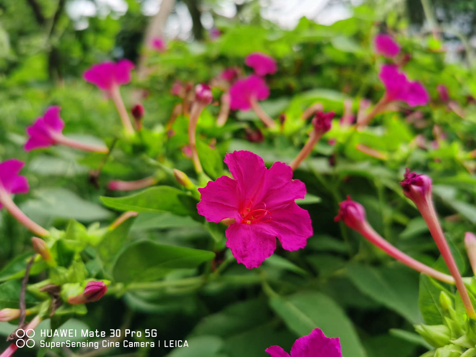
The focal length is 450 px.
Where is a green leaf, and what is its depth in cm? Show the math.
Position in the image: (155, 261)
Endpoints: (114, 267), (214, 253)
Apparent span = √((214 - 114)² + (267 - 253)²) = 101 px
Physical span ≈ 3.0 cm
Depth = focal length × physical span / apparent span = 450 × 3.0 / 101 = 13.4 cm
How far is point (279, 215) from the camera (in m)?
0.124
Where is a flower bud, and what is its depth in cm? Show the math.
Position in the image: (90, 293)
Endpoints: (69, 303), (105, 285)
Apparent span = √((105 - 69)² + (303 - 285)²) = 40 px
Physical span ≈ 1.1 cm
Depth = focal length × physical span / apparent span = 450 × 1.1 / 40 = 12.4 cm
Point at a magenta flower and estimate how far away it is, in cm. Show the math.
Position in the image: (256, 208)
Endpoints: (225, 155), (293, 250)
Apparent span = √((293 - 225)² + (250 - 155)²) = 117 px
Physical span ≈ 3.1 cm
Depth = focal length × physical span / apparent span = 450 × 3.1 / 117 = 11.9 cm
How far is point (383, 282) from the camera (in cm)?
17.2
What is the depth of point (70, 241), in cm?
13.6
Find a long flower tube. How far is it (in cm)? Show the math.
Position in the image: (368, 232)
Endpoints: (339, 203), (453, 283)
Apparent span = √((453 - 339)² + (283 - 203)²) = 139 px
Physical span ≈ 4.1 cm
Depth = focal length × physical span / apparent span = 450 × 4.1 / 139 = 13.3 cm
